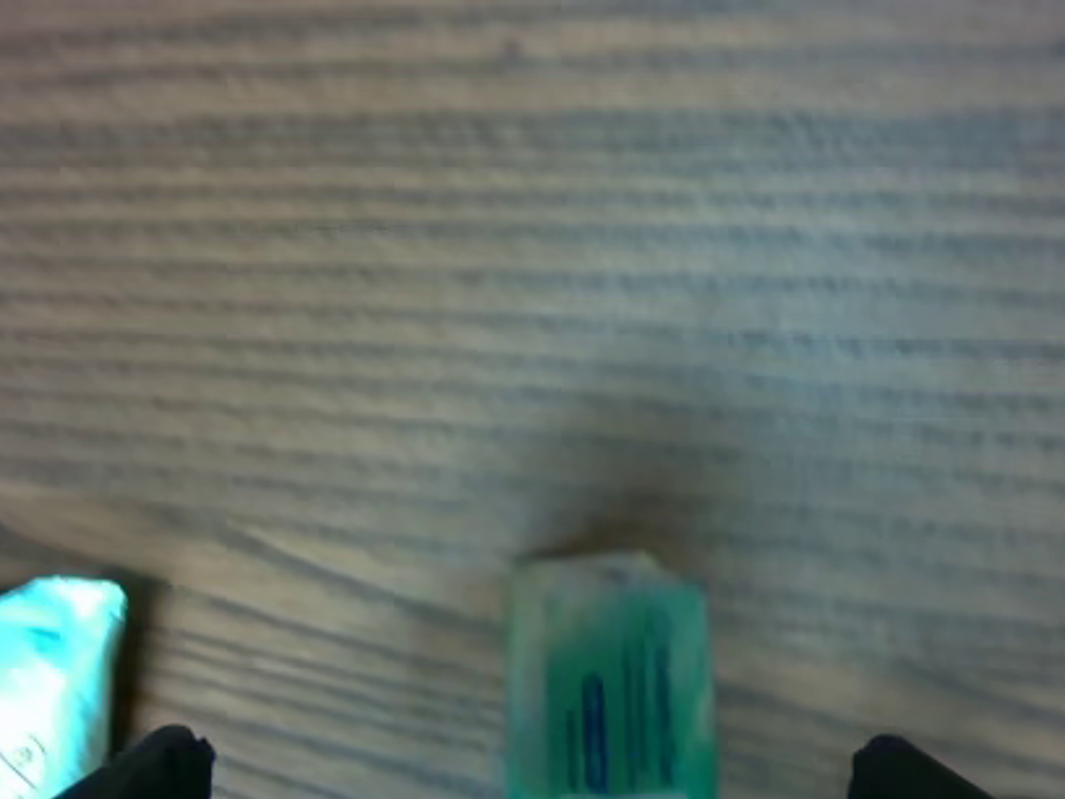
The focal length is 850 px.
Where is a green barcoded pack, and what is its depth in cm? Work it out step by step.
Location: (609, 656)
Edges: (510, 748), (713, 748)
Size in the image = 713 - 510 = 203 px
Actual size ≈ 2.6 cm
Distance = focal length * actual size / size in the image = 850 * 2.6 / 203 = 10.9 cm
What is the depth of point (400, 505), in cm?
16.3
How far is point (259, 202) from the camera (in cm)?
16.8
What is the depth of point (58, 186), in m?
0.173
